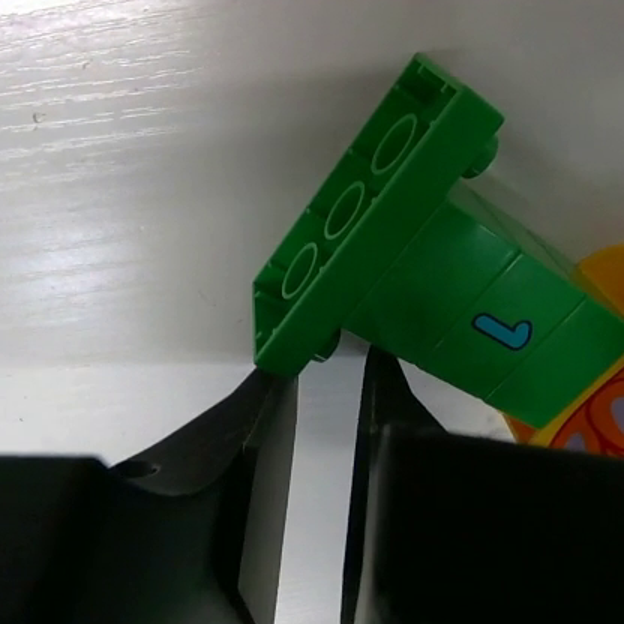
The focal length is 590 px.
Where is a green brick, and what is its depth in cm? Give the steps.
Pixel: (594, 336)
Edges: (514, 416), (616, 314)
Size in the image = sqrt((616 - 514)^2 + (416 - 314)^2) = 144 px
True size: about 3.1 cm
Depth = focal length * true size / size in the image = 590 * 3.1 / 144 = 12.7 cm
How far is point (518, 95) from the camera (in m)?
0.12
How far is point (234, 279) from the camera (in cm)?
14.0
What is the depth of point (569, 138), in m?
0.13
